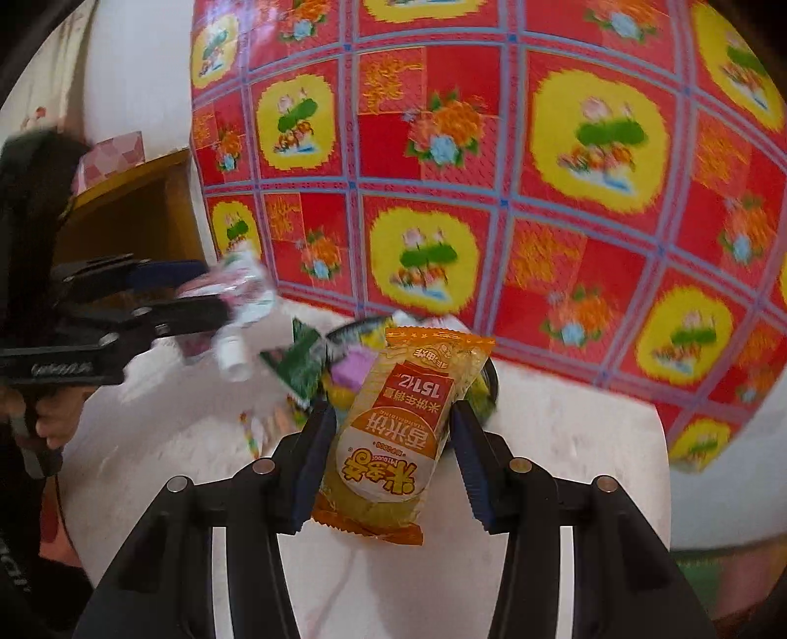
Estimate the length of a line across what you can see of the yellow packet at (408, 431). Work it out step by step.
Physical span ≈ 4.0 cm
Opposite edges: (349, 410), (443, 444)
Apparent span = sqrt((443 - 349)^2 + (444 - 410)^2) = 100 px
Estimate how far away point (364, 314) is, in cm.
37.0
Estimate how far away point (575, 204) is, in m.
0.195
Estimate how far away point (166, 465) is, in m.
0.187
